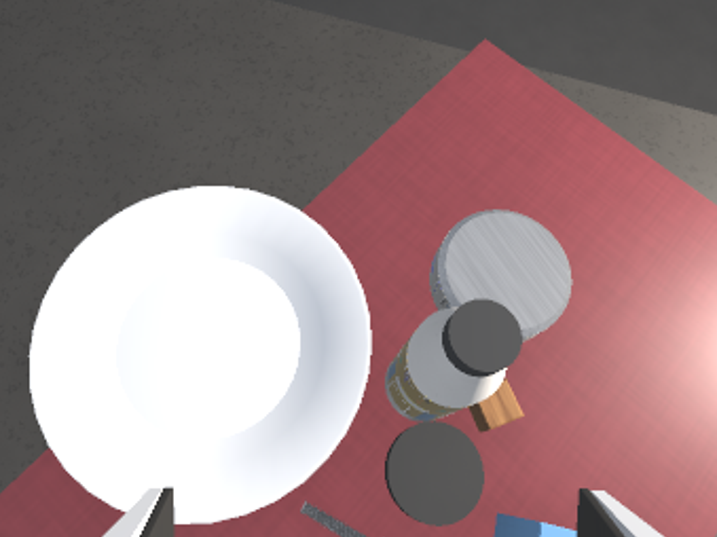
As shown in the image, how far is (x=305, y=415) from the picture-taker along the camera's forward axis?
1.168 ft

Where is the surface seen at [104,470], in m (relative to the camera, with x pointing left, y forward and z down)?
(0.141, 0.330, 0.112)

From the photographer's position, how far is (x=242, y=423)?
1.178 ft

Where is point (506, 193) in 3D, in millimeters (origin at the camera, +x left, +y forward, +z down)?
(-107, 429, -55)

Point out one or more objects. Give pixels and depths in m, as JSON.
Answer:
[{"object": "plate", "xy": [199, 354], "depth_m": 0.370}, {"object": "cap", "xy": [434, 474], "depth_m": 0.349}, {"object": "bolt", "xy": [352, 535], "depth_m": 0.340}, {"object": "can", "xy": [504, 269], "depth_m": 0.372}, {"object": "cube", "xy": [495, 409], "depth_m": 0.356}, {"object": "bottle", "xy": [443, 360], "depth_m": 0.260}]

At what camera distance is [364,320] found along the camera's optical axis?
1.195ft

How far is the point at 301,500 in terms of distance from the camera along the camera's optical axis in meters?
0.352

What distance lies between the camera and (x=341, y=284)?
37.5 cm

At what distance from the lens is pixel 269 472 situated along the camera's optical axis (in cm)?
33.8

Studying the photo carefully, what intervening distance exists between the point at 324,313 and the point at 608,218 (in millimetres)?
217

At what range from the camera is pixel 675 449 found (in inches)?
14.99

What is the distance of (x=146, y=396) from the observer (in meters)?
0.359
